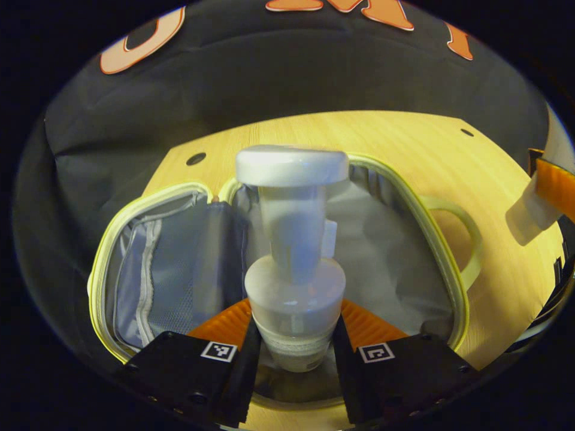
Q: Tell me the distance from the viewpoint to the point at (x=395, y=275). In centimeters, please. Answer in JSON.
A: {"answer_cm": 17.4}
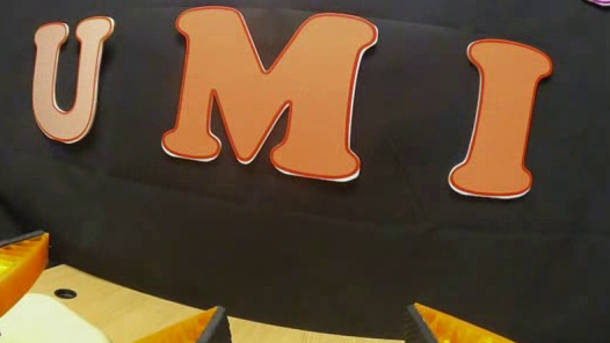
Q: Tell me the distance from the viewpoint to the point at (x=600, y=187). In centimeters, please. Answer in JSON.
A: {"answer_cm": 52.6}
